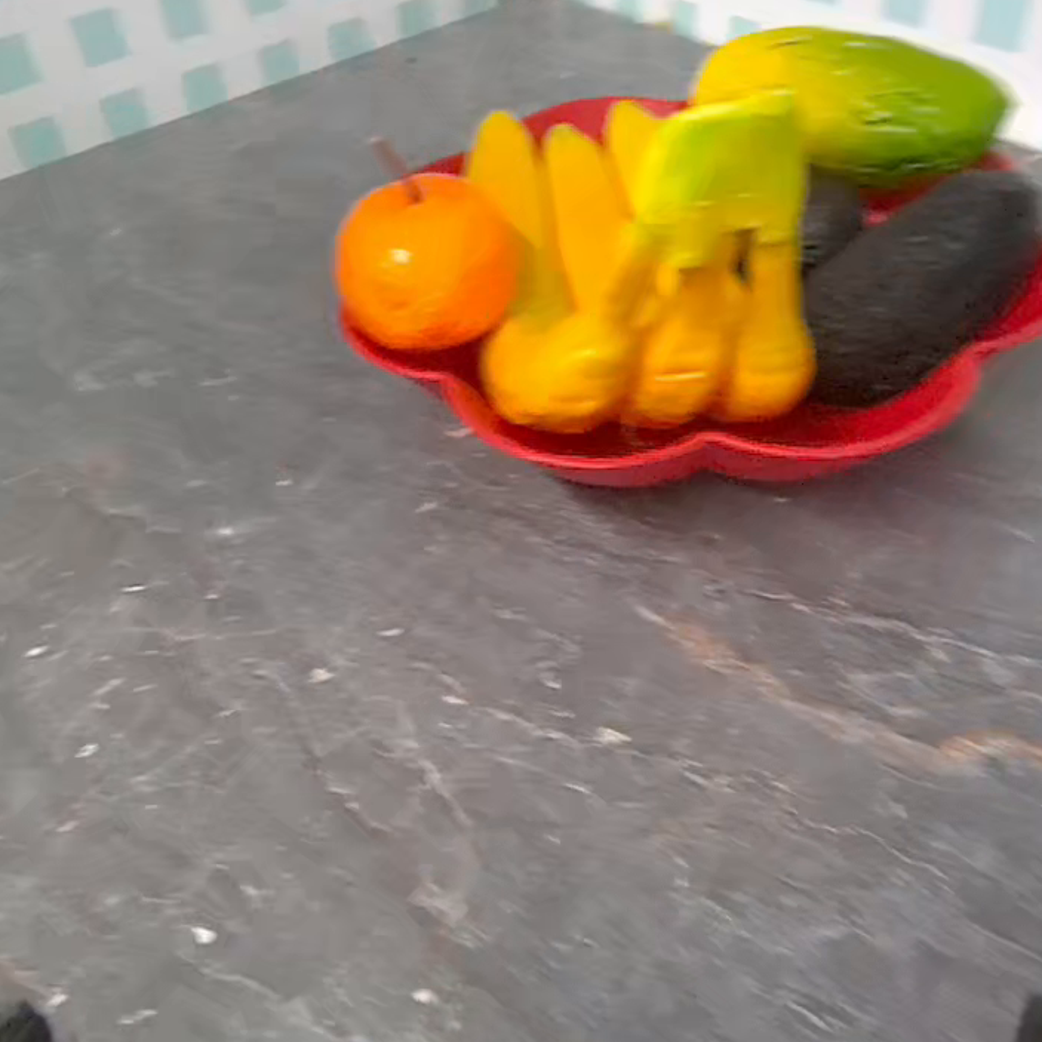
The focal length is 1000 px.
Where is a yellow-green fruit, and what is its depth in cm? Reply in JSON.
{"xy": [901, 114], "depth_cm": 36.4}
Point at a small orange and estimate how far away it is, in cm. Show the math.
Pixel: (427, 263)
Endpoints: (337, 262), (518, 262)
Size in the image = 518 - 337 = 181 px
True size ≈ 5.8 cm
Distance from the camera = focal length × true size / size in the image = 1000 × 5.8 / 181 = 32.0 cm
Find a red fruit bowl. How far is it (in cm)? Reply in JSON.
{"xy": [664, 454], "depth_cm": 27.8}
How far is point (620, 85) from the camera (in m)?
0.607
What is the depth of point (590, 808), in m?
0.258
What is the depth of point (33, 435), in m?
0.399
